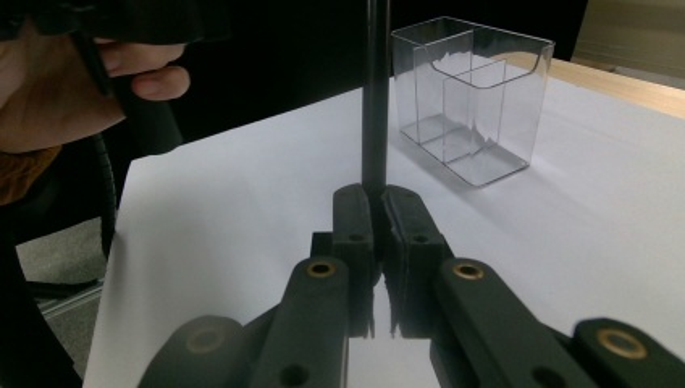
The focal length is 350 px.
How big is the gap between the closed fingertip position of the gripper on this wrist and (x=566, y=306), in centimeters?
15.1

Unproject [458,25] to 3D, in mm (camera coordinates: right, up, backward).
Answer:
(103, 149, -310)

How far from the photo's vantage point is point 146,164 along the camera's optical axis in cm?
43.3

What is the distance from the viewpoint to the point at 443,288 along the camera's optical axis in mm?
66

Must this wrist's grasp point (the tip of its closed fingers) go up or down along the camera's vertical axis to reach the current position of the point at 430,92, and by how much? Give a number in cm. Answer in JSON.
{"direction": "up", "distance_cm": 8.8}

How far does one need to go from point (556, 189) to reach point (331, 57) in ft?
1.988

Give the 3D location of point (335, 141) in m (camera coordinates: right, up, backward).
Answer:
(-0.007, 0.057, -0.386)

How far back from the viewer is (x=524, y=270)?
8.46 inches

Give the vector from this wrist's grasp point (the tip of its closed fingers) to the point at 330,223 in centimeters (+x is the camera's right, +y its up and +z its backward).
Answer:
(-1.8, -1.8, -16.8)

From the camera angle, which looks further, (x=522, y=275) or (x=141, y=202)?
(x=141, y=202)

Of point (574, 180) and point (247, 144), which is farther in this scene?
point (247, 144)

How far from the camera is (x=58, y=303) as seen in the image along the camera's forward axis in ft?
4.175

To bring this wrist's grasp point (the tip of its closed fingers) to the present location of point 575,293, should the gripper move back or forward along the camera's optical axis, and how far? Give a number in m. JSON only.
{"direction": "forward", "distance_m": 0.085}

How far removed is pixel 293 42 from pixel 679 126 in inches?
24.34

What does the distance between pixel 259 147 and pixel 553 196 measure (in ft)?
0.979

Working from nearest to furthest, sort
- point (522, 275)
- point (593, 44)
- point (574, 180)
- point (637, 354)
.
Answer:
point (637, 354) < point (522, 275) < point (574, 180) < point (593, 44)

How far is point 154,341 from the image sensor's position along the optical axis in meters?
0.224

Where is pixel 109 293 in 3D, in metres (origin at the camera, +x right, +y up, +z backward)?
(-0.178, -0.076, -0.266)

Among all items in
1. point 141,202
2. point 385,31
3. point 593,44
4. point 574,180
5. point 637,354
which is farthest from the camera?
point 593,44

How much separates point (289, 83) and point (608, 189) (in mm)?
626

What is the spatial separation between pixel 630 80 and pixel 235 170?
0.475 m

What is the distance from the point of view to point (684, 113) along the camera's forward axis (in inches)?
13.54

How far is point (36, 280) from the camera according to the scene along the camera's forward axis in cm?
138.9

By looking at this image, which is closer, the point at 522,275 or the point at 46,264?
the point at 522,275

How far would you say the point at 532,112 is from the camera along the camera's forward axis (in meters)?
0.257

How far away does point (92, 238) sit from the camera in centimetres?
154.3

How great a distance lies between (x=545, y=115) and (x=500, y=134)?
0.126 metres
